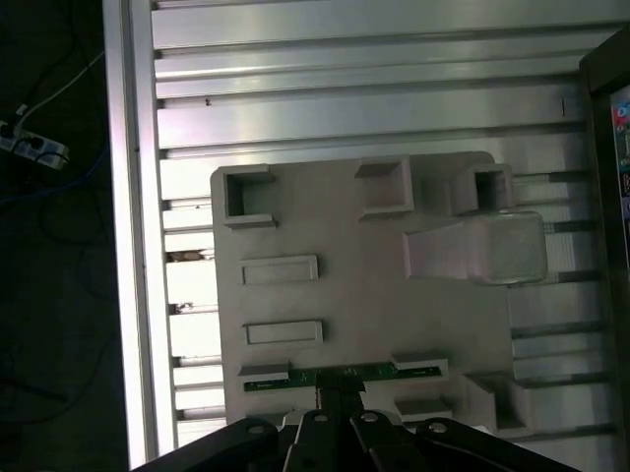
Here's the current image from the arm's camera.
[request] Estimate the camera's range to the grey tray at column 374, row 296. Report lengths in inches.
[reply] 11.4 inches.
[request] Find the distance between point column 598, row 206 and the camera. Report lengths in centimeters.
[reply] 29.0 centimeters.
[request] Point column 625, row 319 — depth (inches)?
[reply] 11.2 inches.
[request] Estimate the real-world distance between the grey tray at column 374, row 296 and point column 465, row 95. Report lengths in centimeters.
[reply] 17.4 centimeters.
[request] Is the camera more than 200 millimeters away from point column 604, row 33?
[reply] Yes.
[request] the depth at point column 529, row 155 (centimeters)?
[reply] 30.5 centimeters.
